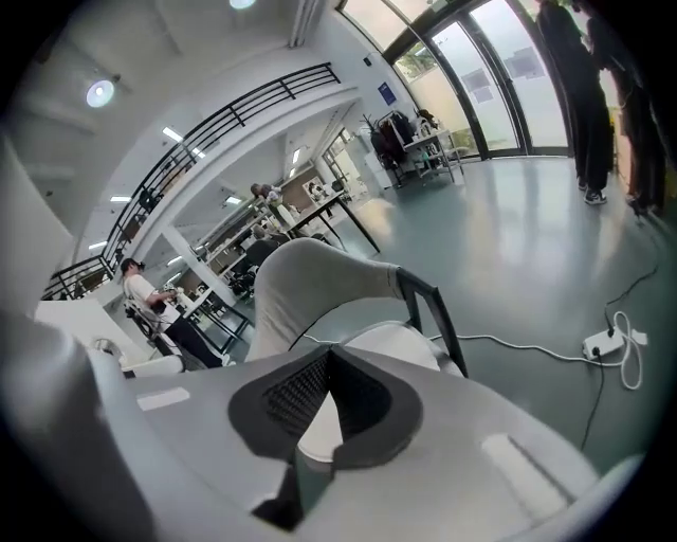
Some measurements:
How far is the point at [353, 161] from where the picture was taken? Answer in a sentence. The point at [353, 161] appears at a camera distance of 412.4cm.
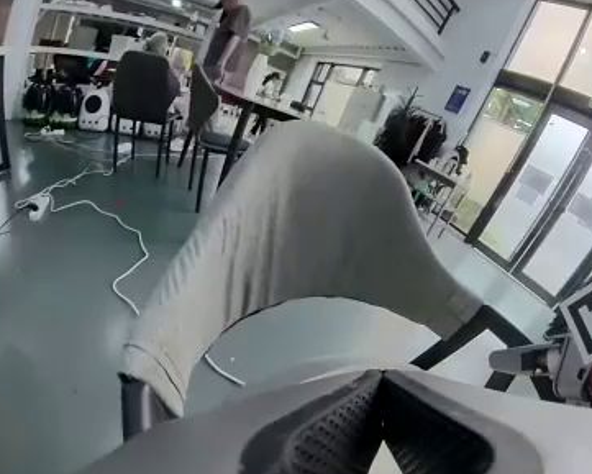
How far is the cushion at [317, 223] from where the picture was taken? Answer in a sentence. The cushion at [317, 223] appears at a camera distance of 36.4cm.
